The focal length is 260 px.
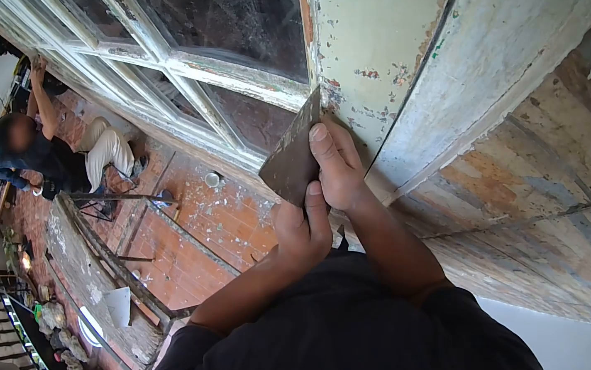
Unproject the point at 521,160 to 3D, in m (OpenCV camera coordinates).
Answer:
(0.145, -0.017, 0.114)

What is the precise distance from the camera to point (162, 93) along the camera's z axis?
573 mm

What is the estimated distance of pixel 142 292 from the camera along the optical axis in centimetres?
49.3

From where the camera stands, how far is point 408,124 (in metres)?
0.192

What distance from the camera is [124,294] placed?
0.469m

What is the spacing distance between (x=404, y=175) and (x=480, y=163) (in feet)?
0.467

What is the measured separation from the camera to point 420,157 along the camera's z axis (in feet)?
0.749

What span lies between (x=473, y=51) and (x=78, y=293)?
36.28 inches

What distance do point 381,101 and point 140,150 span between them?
2.091 meters

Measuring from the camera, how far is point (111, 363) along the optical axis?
1262 mm

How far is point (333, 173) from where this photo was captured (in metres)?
0.237

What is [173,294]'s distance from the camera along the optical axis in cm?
141.1

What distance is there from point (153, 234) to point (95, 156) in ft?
2.248

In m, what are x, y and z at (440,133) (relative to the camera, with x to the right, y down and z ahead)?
(0.116, -0.042, 0.177)

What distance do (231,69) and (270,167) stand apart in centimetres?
15.7

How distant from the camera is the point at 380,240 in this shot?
0.299m

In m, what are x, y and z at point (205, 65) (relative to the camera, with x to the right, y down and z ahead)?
(-0.108, -0.146, 0.271)
